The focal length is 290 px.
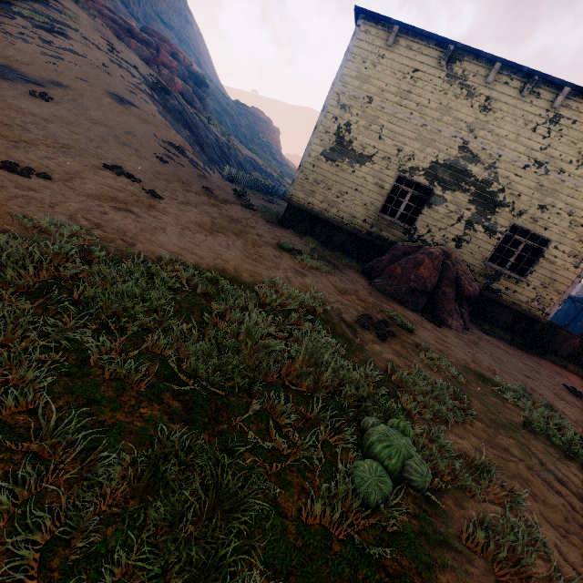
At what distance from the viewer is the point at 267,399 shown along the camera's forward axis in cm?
210

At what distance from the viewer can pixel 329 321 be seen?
13.5 ft

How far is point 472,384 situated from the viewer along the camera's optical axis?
13.9 ft

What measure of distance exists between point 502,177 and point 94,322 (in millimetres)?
11581

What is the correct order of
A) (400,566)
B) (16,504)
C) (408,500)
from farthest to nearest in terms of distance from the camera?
(408,500), (400,566), (16,504)

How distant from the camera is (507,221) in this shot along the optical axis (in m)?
9.55

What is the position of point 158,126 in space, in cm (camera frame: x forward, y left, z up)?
(1355, 616, 769)

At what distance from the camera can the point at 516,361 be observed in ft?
22.9

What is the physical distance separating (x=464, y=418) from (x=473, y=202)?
29.6 feet

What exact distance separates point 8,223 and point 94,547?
3.01 metres

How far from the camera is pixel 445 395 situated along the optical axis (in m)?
3.48

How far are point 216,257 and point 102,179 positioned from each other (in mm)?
3259

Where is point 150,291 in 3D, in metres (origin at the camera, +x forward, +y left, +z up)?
(2.51, 1.21, 0.00)

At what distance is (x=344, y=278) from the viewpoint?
7289 mm

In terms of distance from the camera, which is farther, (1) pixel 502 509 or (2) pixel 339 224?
(2) pixel 339 224

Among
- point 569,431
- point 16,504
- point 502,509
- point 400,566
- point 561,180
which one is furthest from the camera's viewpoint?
point 561,180

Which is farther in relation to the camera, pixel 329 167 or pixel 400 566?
pixel 329 167

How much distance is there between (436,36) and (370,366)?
1069 centimetres

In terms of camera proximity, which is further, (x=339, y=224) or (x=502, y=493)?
(x=339, y=224)

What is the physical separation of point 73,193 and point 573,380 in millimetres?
11975

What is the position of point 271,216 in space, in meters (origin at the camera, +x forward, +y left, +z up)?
(11.47, 0.77, 2.96)

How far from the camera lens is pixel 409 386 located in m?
3.16

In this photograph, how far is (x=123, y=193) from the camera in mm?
5602
